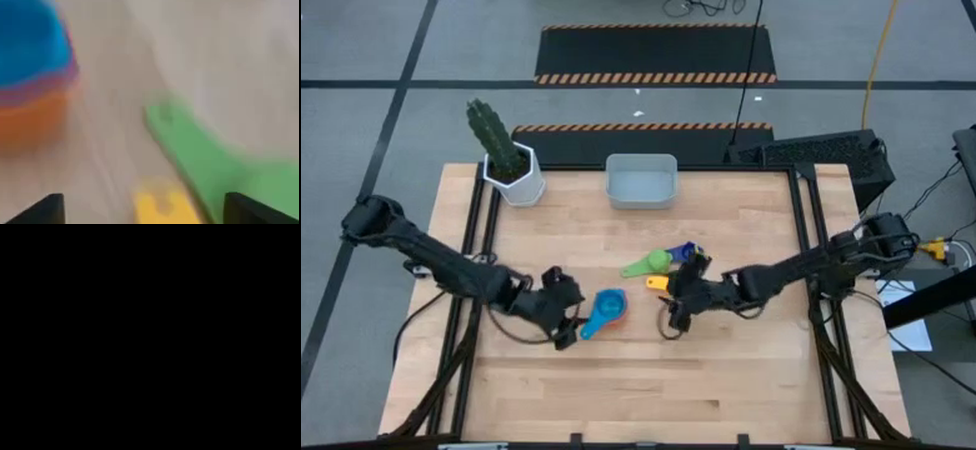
From the camera's viewpoint, the farther of point (172, 41) and point (169, 223) is point (172, 41).
The range offset of point (293, 93) beyond point (0, 125) is 0.095 metres.
Point (208, 194) has a depth from the camera of 0.204 metres.
Depth-wise, of point (45, 141) and point (102, 78), the nearer is point (45, 141).
distance from point (45, 141) to point (102, 78) is roughly 0.063 metres
The distance of point (0, 125) from point (208, 194) is about 0.123 metres.
The Euclidean distance from point (169, 223) to point (172, 41) measures 0.154 metres.
